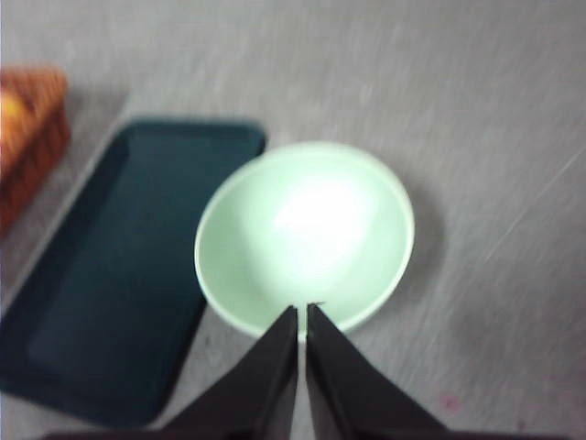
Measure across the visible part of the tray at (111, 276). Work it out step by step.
Physical size ≈ 26.1 cm
Edges: (66, 412), (175, 120)
Size in pixels = √((175 - 66)² + (412 - 120)²) = 312 px
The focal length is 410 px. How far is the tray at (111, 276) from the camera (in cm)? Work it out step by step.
Distance = focal length · physical size / size in pixels = 410 · 26.1 / 312 = 34.3 cm
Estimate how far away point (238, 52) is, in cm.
44.9
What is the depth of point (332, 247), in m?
0.30
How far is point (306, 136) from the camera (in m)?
0.36
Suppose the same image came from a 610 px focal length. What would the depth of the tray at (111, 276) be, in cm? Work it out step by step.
Distance = focal length · physical size / size in pixels = 610 · 26.1 / 312 = 51.0 cm
